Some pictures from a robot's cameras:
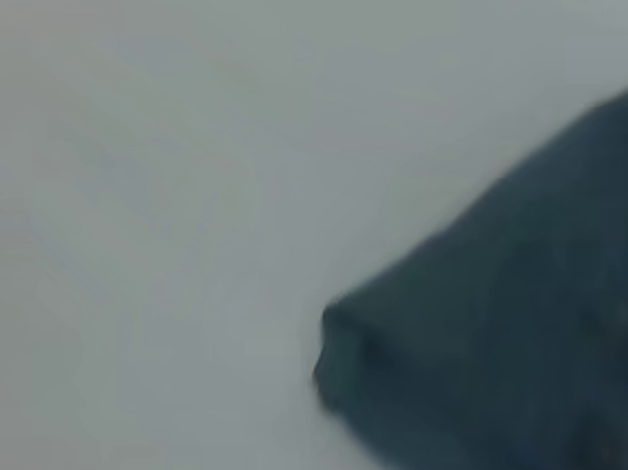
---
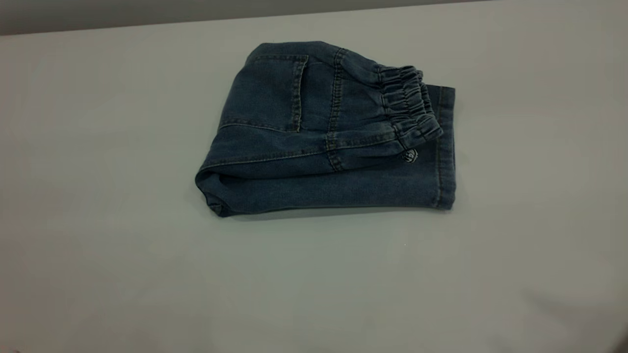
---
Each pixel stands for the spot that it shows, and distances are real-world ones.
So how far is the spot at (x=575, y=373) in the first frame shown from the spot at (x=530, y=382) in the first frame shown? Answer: 20 millimeters.
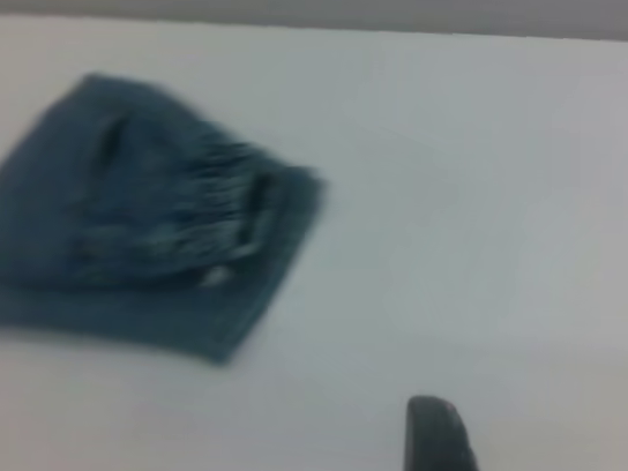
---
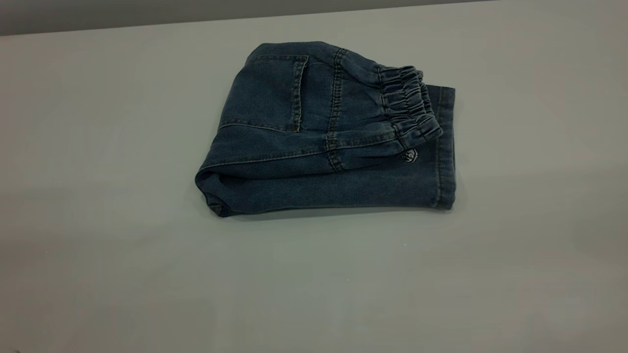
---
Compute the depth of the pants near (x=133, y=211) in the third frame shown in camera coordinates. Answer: 581 millimeters.
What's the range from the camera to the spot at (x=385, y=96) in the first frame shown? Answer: 727 millimeters.
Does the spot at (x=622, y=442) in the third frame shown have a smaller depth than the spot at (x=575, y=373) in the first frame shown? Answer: Yes.
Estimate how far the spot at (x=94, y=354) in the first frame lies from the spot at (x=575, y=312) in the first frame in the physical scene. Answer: 229 millimeters.
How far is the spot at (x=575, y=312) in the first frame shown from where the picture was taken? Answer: 622 millimeters.
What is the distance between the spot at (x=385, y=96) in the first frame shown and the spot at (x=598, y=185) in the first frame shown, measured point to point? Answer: 132 millimeters.
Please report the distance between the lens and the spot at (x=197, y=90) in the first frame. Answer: 744 millimeters.
